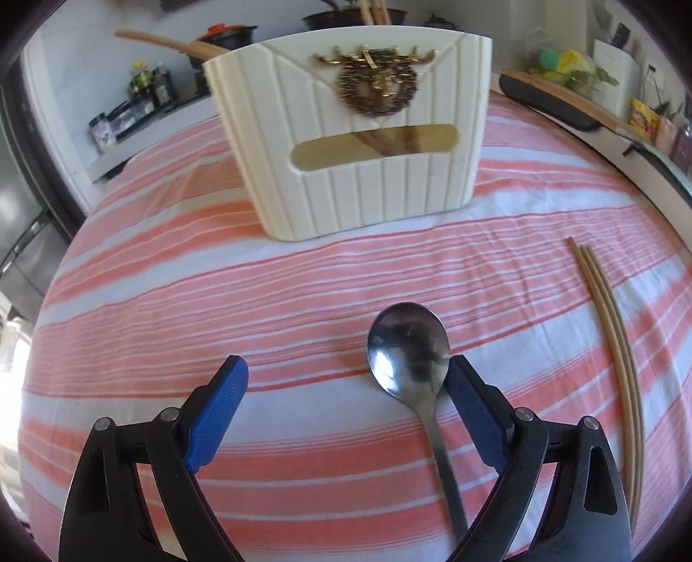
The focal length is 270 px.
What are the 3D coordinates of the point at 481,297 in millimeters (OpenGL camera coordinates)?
(75, -6, -132)

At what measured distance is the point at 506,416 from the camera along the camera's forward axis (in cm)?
6.5

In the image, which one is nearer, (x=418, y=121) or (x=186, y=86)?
(x=418, y=121)

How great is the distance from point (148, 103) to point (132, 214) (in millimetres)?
725

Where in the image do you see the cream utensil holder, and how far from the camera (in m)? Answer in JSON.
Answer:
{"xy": [359, 173], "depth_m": 0.140}

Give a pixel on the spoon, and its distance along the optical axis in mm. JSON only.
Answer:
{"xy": [409, 346], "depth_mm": 105}

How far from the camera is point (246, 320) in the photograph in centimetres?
14.0

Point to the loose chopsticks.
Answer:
[614, 346]

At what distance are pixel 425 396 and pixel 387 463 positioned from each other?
0.03m

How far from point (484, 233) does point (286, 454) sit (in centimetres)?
17.1

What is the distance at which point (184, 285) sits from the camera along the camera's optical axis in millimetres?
160

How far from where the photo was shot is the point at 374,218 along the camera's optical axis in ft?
0.55

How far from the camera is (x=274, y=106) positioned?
10.1 cm

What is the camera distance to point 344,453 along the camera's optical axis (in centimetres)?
9.5

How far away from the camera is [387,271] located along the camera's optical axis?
14.9 centimetres

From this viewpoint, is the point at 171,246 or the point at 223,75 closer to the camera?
the point at 223,75

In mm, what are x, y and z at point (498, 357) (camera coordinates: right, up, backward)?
(75, -35, -111)

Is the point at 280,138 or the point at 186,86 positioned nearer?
the point at 280,138

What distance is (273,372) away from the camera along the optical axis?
121mm

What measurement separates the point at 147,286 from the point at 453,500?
0.759ft
